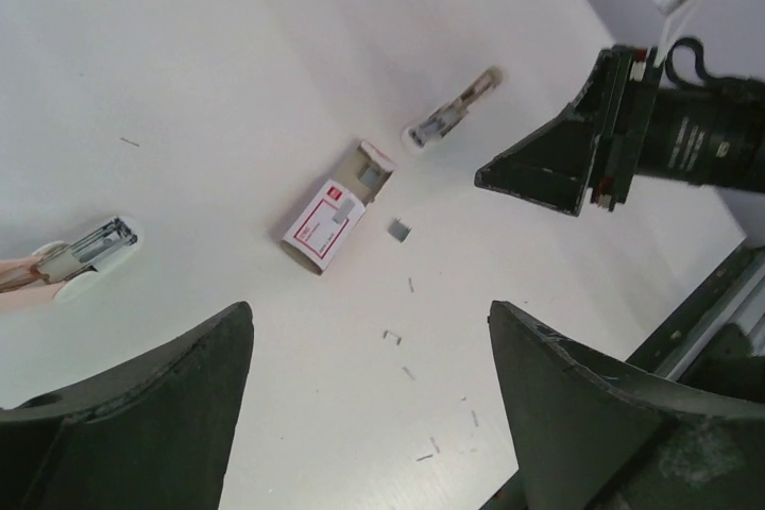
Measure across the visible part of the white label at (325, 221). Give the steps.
True size: about 3.6 cm
Opposite edges: (306, 207), (345, 237)
Size in the image = sqrt((345 - 306)^2 + (237 - 207)^2) = 49 px
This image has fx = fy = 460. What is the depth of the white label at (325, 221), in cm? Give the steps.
Distance from the camera = focal length * true size / size in the image = 460 * 3.6 / 49 = 33.8 cm
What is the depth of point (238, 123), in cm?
35.7
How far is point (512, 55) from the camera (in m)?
0.533
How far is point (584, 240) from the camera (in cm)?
47.7
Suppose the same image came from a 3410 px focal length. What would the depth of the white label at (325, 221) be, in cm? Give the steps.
Distance from the camera = focal length * true size / size in the image = 3410 * 3.6 / 49 = 250.5 cm
